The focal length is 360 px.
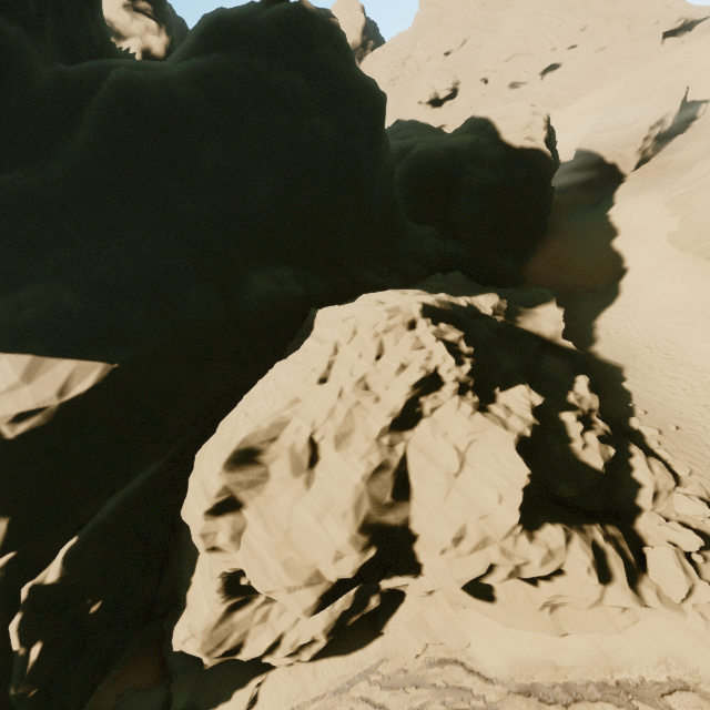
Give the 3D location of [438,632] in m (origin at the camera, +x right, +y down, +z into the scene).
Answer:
(3.48, 11.55, 14.76)

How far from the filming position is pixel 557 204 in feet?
124

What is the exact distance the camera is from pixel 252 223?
23641 mm

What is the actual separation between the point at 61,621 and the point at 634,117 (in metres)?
56.9

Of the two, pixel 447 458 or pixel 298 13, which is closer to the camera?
pixel 447 458

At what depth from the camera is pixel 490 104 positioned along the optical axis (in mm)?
60250

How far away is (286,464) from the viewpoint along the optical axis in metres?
11.5

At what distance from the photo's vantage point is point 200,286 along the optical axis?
20.9 meters

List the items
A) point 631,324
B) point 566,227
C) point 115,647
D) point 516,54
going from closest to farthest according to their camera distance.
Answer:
point 115,647 < point 631,324 < point 566,227 < point 516,54

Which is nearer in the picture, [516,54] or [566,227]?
[566,227]

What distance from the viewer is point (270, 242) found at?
23469 millimetres

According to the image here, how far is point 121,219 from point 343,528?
69.1ft

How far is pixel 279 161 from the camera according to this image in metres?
22.5

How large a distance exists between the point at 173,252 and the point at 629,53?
67.8 metres

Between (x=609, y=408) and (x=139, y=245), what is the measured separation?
2743 cm

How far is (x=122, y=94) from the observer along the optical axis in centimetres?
2102

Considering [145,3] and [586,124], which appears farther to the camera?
[145,3]

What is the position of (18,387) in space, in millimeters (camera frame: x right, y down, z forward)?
(-13182, 1281, 13898)

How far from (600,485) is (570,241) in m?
25.5

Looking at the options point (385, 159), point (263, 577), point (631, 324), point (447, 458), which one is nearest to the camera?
point (263, 577)

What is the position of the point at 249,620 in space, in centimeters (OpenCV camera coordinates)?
(-425, 1066, 1424)

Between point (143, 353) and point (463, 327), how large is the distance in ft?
49.0

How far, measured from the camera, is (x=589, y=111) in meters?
48.4
